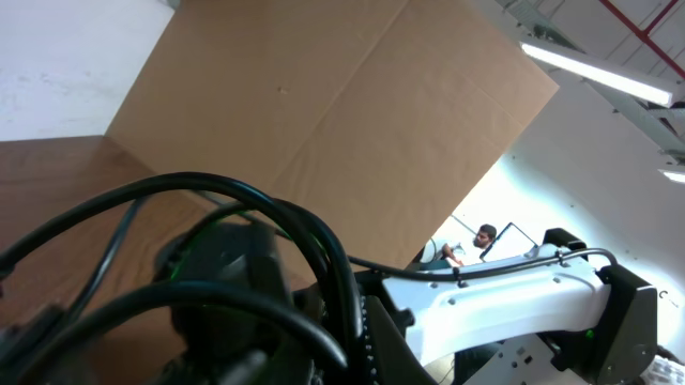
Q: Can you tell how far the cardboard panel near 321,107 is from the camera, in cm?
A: 82.8 centimetres
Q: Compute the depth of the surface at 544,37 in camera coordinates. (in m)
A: 2.826 metres
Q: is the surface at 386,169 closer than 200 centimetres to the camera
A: yes
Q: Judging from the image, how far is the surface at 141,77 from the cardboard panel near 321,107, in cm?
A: 43.3 centimetres
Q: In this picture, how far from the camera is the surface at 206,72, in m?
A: 0.814 metres
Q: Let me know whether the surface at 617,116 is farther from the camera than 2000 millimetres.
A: yes
